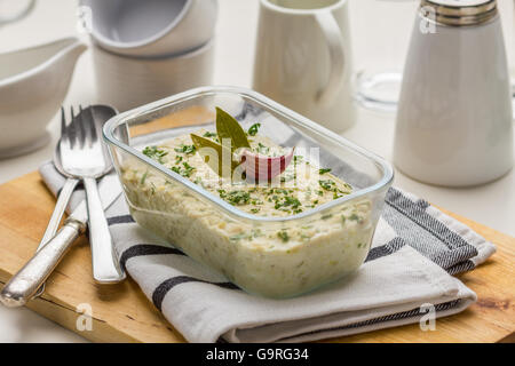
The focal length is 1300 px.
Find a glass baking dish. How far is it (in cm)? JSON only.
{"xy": [232, 227], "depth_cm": 78.7}
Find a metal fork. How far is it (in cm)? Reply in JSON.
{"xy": [62, 195], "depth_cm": 92.6}
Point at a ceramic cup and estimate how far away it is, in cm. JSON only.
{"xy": [149, 76], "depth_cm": 106.1}
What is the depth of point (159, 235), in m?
0.859
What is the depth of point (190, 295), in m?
0.794
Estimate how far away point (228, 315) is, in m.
0.773
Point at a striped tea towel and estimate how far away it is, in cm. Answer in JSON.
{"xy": [315, 313], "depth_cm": 77.8}
